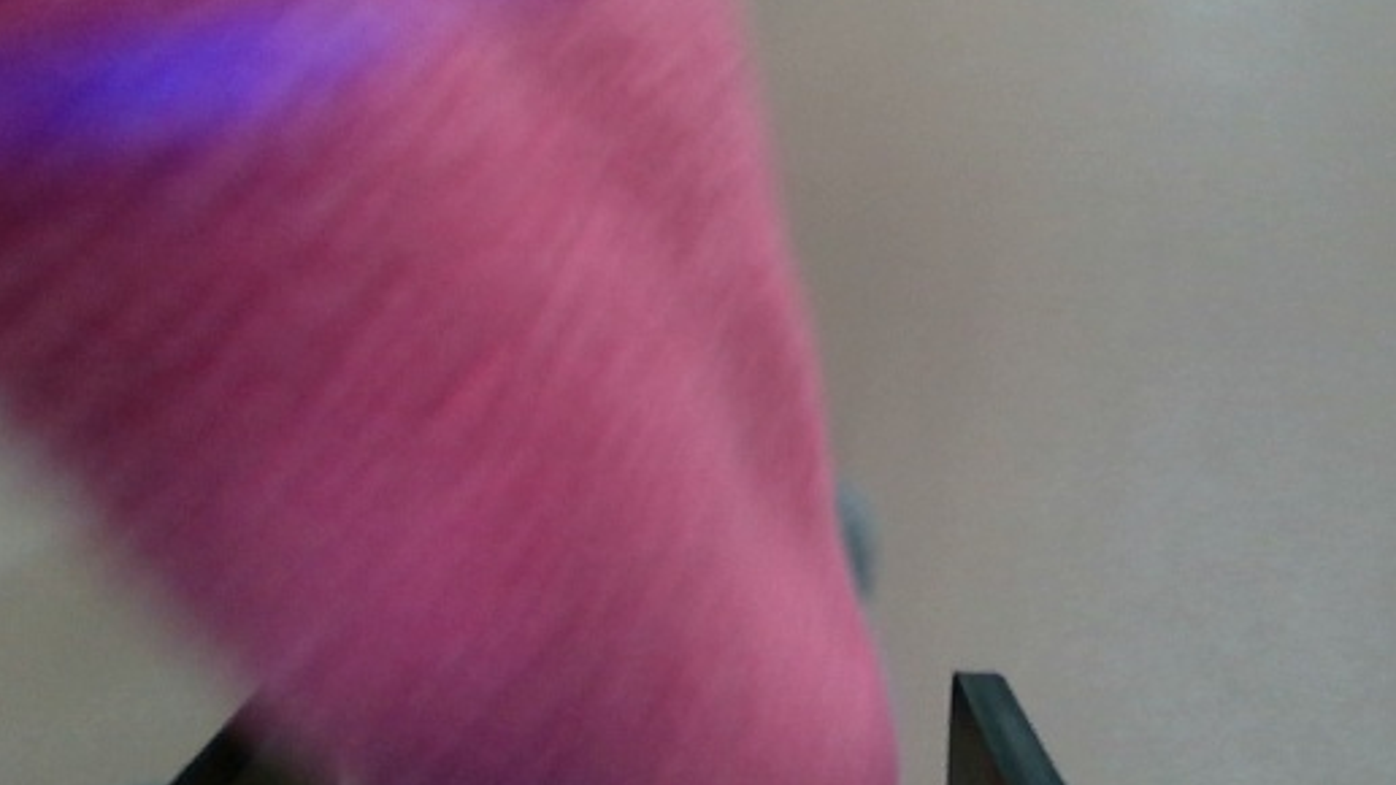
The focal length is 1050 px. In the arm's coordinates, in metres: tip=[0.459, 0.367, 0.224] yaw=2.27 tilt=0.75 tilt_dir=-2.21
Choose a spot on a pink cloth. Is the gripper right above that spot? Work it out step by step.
Pink cloth: pixel (309, 152)
Where the gripper would land: (651, 694)
Offset right in the image ≈ -0.006 m
Offset up in the image ≈ 0.024 m
Image right, in the arm's axes = (cos(yaw), sin(yaw)) = (cos(2.27), sin(2.27)) = (-0.644, 0.765)
Image up, in the arm's axes = (-sin(yaw), cos(yaw)) = (-0.765, -0.644)
Move = offset right · image right + offset up · image up = -0.006 · (-0.644, 0.765) + 0.024 · (-0.765, -0.644) = (-0.014, -0.020) m
Target = tip + move = (0.459, 0.367) + (-0.014, -0.020) = (0.445, 0.347) m
Distance to move = √((-0.014)² + (-0.020)²) = 0.024 m
Lined up (within 0.02 m)? 0.024 ≥ 0.02, so no
